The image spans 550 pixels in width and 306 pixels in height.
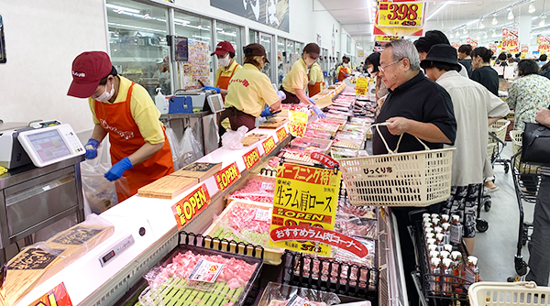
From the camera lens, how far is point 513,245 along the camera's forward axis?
3.95 m

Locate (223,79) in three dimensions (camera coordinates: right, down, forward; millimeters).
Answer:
(-866, -1234, 6203)

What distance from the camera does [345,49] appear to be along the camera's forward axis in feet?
112

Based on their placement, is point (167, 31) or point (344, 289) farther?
point (167, 31)

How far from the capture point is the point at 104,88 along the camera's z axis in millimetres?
2496

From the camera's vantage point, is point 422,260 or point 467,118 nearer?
point 422,260

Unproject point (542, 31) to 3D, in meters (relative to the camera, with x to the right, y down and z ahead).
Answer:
(24.62, -11.19, 34.19)

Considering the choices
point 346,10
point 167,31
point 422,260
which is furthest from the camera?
point 346,10

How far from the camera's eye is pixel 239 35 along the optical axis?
9570 mm

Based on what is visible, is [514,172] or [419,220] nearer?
[419,220]

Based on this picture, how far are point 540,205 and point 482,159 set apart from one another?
49 cm

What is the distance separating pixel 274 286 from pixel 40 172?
173 centimetres

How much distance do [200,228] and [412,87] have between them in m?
1.53

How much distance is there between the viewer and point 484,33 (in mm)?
39312

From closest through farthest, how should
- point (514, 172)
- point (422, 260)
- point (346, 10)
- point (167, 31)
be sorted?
1. point (422, 260)
2. point (514, 172)
3. point (167, 31)
4. point (346, 10)

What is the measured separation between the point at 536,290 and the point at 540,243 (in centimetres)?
188

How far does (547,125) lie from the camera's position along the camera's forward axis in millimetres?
2523

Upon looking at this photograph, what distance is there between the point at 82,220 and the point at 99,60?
130 centimetres

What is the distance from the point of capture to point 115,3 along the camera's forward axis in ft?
16.9

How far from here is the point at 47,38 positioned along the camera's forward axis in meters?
3.94

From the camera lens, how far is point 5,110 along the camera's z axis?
3.50m

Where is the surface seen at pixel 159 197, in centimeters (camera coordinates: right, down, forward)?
(-56, 22, 180)

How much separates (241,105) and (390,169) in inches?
102
